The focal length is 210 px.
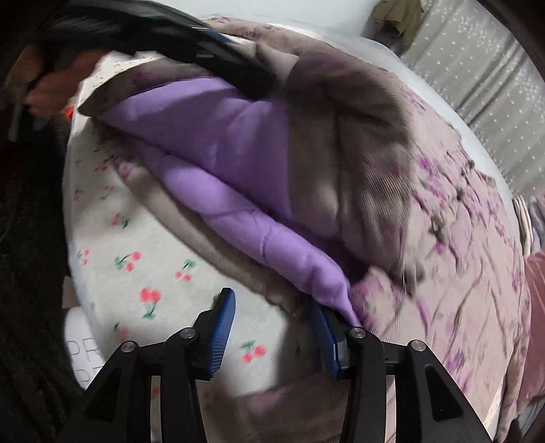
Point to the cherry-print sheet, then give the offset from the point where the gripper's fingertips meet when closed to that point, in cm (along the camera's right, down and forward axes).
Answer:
(136, 273), offset (-7.6, -1.6, -3.0)

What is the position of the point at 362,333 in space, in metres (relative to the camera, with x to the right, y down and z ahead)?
(0.036, 0.039, 0.073)

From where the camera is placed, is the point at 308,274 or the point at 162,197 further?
the point at 162,197

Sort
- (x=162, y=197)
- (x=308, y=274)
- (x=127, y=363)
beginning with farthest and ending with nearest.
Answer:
(x=162, y=197), (x=308, y=274), (x=127, y=363)

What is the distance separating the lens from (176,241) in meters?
0.112

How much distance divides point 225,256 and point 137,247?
5.3 centimetres

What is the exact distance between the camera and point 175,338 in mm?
70

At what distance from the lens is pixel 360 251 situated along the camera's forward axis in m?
0.093

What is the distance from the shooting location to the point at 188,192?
10.5 cm

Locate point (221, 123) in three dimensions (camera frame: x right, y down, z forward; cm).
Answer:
(-2.7, -5.9, 9.8)

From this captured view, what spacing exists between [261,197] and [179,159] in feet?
0.189

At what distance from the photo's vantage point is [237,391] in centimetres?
8.7

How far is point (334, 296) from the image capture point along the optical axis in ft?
0.283

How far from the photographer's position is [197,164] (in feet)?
0.365

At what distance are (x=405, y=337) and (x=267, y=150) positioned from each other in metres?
0.116

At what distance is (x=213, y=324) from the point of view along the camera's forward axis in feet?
0.268
